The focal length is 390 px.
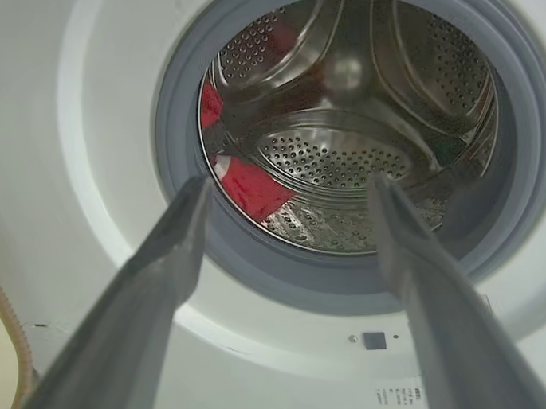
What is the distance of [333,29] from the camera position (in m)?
0.638

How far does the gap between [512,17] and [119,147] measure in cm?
35.1

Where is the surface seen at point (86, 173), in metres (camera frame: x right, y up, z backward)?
(-0.183, 0.031, -0.394)

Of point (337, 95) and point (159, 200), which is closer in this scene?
point (159, 200)

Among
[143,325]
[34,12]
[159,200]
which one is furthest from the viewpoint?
[159,200]

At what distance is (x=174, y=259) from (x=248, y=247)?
35.7cm

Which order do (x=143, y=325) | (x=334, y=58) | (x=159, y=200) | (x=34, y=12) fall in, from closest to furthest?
(x=143, y=325)
(x=34, y=12)
(x=159, y=200)
(x=334, y=58)

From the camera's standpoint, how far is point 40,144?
0.373 metres

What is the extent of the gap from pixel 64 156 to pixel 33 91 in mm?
63

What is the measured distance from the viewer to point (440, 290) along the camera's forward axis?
0.233 feet

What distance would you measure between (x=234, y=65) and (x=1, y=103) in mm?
433

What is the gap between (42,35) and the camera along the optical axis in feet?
1.039

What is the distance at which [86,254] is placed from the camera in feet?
1.411

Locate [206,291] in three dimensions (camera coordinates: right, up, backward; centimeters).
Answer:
(-7.3, -9.5, -44.9)

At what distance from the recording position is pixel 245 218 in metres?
0.485

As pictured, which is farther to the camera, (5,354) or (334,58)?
(334,58)

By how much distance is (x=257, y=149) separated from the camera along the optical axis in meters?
0.792

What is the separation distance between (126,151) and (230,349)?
9.68 inches

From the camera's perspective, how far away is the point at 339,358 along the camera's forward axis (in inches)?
17.98

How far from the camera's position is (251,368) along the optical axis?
0.466m

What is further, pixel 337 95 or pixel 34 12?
pixel 337 95

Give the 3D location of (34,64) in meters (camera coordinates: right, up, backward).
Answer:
(-0.203, 0.120, -0.332)

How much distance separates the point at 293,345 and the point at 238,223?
0.151m
